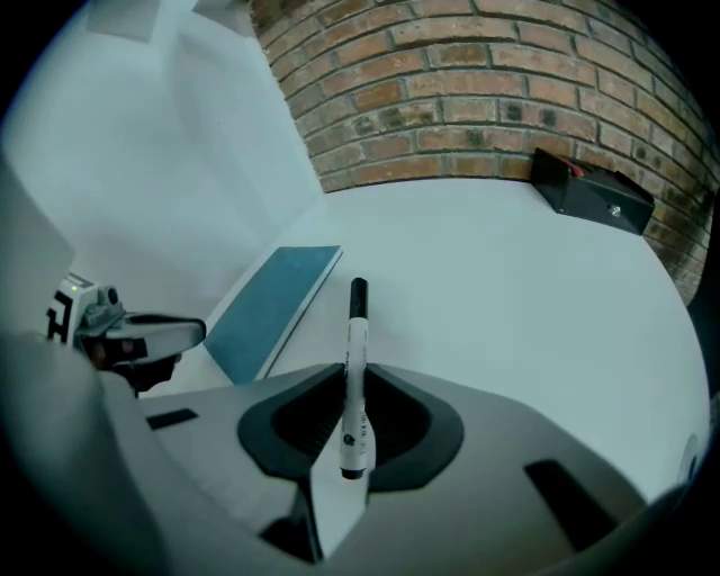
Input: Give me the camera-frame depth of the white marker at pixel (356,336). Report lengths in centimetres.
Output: Depth: 12.8 centimetres.
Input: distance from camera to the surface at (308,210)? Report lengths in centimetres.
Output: The surface at (308,210) sits about 42.7 centimetres away.
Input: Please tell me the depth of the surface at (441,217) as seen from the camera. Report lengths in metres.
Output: It's 0.236 metres away.
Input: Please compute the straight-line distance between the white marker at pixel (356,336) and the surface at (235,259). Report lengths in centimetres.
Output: 34.6 centimetres
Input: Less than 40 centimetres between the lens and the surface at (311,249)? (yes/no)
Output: Yes
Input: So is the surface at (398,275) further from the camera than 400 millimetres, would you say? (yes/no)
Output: No
